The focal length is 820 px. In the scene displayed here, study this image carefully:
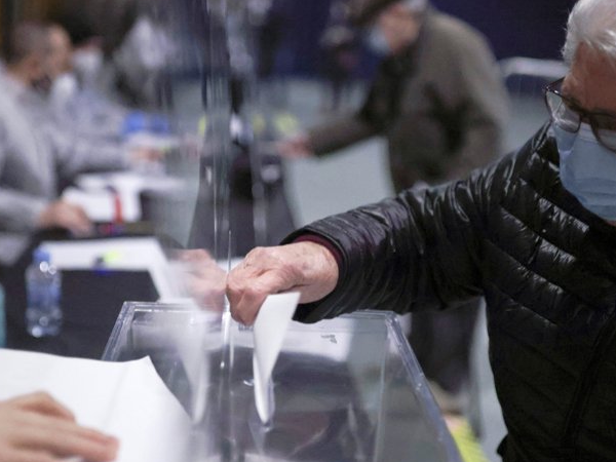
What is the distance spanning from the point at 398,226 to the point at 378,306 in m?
0.11

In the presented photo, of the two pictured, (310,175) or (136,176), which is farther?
(310,175)

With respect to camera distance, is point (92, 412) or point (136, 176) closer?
point (92, 412)

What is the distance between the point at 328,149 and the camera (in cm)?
315

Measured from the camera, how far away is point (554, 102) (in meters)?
0.97

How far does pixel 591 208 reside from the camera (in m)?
0.94

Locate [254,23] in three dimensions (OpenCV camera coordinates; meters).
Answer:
(-0.52, -2.01, 8.00)

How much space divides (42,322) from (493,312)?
1.06 meters

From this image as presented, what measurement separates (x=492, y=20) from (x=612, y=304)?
5828 mm

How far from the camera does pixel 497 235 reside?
1063 millimetres

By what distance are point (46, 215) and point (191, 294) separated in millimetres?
1491

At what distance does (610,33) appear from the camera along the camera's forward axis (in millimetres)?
825

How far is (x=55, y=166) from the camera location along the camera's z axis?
321 cm

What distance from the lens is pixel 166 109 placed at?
2400 millimetres

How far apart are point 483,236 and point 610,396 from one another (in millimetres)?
269

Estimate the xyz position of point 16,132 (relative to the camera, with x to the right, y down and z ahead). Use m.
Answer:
(-0.91, -0.31, 2.61)

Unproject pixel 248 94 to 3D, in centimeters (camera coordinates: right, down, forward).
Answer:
(-26, -61, 369)

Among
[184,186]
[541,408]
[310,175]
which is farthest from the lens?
[310,175]

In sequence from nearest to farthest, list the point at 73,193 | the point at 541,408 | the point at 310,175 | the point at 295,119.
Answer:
the point at 541,408 → the point at 73,193 → the point at 310,175 → the point at 295,119

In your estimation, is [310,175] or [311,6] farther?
[311,6]

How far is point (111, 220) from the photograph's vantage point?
2574 mm

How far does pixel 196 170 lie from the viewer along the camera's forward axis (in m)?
1.39

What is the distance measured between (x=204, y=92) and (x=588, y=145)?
1.78 feet
